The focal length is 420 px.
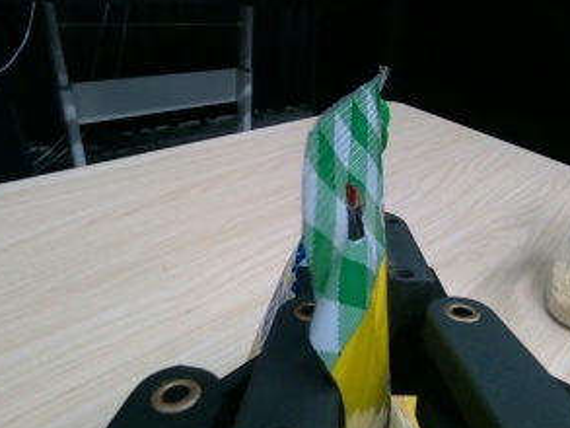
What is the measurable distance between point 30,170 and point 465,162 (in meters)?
1.283

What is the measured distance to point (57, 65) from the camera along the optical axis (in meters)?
1.496

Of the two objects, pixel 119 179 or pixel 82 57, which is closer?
pixel 119 179

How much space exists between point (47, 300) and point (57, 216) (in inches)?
4.33

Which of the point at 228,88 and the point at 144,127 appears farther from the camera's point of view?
the point at 144,127

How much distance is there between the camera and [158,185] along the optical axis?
45.4 centimetres

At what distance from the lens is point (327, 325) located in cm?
6.0

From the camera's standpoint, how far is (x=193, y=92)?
6.109 ft

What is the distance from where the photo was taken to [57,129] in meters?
1.718

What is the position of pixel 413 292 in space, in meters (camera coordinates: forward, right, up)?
(0.079, 0.025, -0.015)

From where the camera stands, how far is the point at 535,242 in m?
0.410

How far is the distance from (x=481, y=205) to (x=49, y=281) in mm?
426

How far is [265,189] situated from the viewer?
1.524 feet

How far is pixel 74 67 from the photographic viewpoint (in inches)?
61.97

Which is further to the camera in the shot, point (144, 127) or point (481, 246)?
point (144, 127)

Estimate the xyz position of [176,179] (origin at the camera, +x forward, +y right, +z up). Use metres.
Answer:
(0.468, -0.116, 0.037)

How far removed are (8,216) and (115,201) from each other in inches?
3.40
